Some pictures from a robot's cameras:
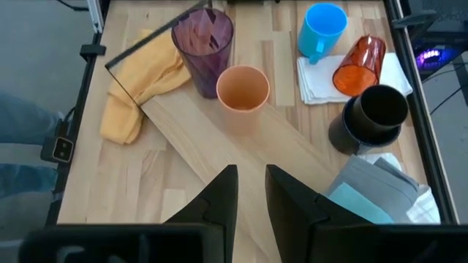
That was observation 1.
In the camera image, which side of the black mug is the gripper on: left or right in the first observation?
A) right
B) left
B) left
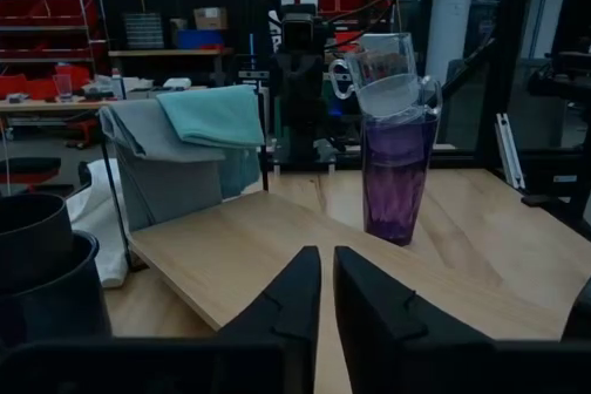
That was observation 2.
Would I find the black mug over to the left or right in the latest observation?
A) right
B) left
B) left
